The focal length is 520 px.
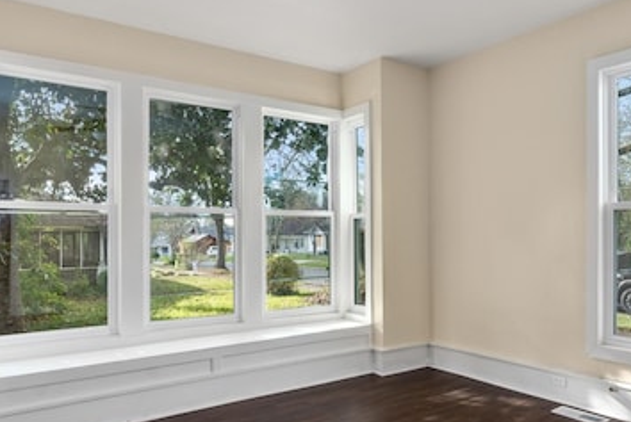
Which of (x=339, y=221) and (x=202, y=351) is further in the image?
(x=339, y=221)

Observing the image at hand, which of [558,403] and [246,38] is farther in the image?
[246,38]

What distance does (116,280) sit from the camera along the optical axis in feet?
13.2

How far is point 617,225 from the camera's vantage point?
3399 millimetres

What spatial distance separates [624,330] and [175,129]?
3.70 meters

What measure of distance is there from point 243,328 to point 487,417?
214 cm

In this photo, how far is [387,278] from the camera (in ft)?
15.0

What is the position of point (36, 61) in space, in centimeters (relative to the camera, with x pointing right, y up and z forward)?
(-182, 98, 373)

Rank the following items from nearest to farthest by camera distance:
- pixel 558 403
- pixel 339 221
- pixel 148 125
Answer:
pixel 558 403 → pixel 148 125 → pixel 339 221

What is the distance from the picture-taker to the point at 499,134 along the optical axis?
423 centimetres

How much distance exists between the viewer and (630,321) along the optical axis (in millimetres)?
3296

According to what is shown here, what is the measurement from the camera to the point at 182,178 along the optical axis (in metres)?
4.37

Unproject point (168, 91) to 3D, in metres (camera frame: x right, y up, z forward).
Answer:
(-1.12, 0.91, 4.25)

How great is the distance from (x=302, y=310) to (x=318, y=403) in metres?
1.15

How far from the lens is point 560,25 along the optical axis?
3.76 meters

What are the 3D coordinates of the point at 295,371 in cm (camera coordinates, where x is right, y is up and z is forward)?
(-15, -132, 422)

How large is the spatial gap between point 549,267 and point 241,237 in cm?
254

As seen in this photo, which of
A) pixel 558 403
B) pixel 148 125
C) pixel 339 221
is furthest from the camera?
pixel 339 221

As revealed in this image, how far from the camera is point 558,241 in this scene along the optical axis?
3.71 m

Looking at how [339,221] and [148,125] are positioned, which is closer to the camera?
[148,125]

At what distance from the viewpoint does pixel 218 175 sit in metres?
4.54

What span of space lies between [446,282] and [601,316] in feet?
5.00

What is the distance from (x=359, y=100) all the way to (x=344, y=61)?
372mm
